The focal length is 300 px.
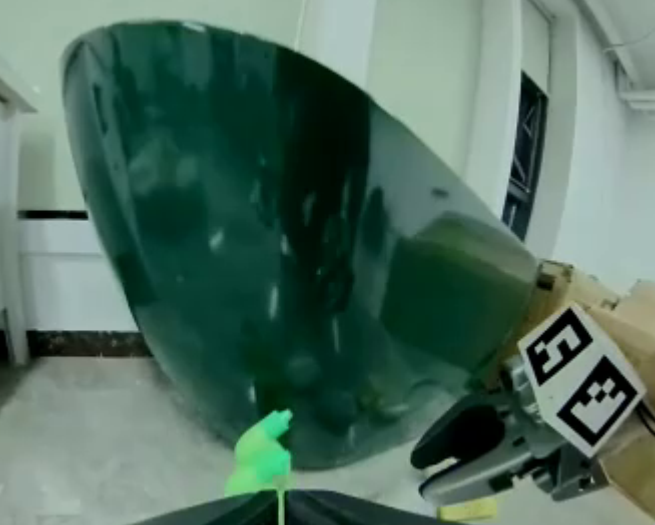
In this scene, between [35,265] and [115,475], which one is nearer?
[115,475]

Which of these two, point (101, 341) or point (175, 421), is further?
point (101, 341)

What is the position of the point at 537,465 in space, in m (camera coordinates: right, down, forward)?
(0.180, 0.150, 0.190)

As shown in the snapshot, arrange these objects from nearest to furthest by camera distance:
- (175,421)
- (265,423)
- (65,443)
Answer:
(265,423), (65,443), (175,421)

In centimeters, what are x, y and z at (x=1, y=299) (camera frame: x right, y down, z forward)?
(-85.1, 3.6, 52.9)

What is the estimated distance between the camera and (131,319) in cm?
78.1

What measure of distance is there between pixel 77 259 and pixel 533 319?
1391 mm

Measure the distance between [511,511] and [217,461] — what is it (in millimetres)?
652

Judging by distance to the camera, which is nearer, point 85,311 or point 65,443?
point 65,443

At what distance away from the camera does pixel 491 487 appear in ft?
0.61

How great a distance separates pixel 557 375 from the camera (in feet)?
0.60

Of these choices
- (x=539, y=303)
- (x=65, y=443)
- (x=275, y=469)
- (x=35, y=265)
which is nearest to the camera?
(x=275, y=469)

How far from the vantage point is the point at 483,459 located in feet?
0.66

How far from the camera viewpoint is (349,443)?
0.50 m

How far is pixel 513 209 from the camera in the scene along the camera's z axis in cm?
212.1

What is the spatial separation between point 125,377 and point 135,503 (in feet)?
1.45

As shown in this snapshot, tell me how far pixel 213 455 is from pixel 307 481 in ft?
0.66

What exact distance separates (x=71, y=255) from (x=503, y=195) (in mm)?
1805

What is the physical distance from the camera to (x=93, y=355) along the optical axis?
0.72 meters

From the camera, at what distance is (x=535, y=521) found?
0.45m

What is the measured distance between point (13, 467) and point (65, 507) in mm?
159

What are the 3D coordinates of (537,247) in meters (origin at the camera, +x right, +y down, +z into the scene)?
(1.467, -0.168, 2.011)

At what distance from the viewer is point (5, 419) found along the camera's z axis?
1.225 ft
